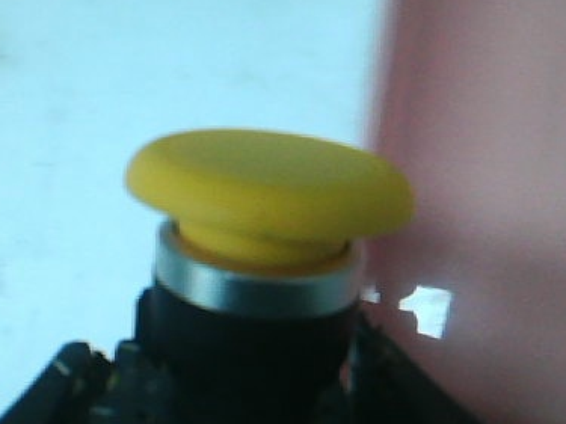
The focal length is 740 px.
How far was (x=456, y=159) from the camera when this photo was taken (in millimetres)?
305

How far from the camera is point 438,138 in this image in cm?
30.5

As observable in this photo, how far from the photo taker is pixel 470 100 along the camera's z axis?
30.6cm

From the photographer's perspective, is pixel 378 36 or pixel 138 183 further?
pixel 378 36

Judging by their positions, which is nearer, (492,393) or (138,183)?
(138,183)

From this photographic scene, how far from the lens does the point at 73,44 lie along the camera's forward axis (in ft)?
1.058

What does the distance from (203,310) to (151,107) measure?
23.9cm

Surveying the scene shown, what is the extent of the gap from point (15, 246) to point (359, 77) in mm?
164

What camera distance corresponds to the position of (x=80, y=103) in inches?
12.60

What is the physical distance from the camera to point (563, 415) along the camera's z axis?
0.294m

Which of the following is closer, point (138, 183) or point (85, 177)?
point (138, 183)

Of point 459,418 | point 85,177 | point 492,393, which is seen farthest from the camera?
point 85,177

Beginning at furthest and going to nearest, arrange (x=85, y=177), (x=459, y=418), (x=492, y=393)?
(x=85, y=177), (x=492, y=393), (x=459, y=418)

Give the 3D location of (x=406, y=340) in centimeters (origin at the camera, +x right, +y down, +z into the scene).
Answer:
(4.8, 5.0, 30.0)

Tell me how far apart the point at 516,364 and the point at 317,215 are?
232mm

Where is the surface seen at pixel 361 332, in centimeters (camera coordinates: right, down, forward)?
(1.1, 1.7, 10.9)

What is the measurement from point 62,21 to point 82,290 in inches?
4.72

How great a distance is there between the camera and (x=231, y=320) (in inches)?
3.54

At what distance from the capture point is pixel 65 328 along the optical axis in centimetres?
31.2

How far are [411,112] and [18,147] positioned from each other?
0.555ft

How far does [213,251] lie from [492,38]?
0.808 ft

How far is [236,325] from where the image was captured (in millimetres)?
90

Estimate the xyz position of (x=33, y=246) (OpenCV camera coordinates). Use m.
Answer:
(-0.108, 0.015, 0.316)
